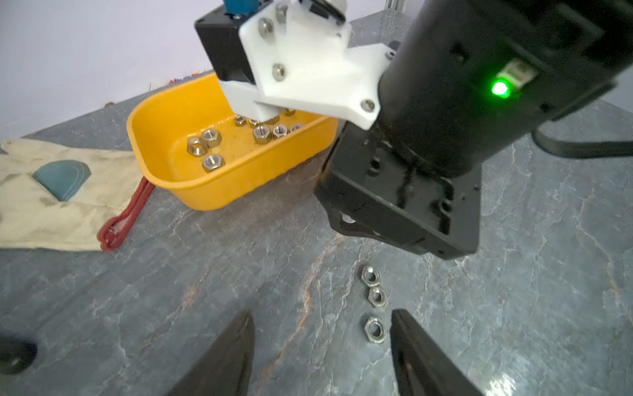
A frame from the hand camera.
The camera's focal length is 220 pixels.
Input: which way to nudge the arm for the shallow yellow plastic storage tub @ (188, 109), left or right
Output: From what I can see, left.
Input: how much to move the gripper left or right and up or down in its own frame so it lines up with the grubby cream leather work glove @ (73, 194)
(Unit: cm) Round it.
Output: Aligning the claw with the grubby cream leather work glove @ (73, 194) in gripper coordinates takes 30 centimetres to the left and 3 centimetres down.
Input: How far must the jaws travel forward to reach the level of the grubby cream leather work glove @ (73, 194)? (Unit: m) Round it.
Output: The grubby cream leather work glove @ (73, 194) is 0.18 metres ahead.
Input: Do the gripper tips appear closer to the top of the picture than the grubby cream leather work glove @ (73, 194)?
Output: No.
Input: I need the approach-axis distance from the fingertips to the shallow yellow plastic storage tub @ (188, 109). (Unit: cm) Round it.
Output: Close to 26 centimetres.
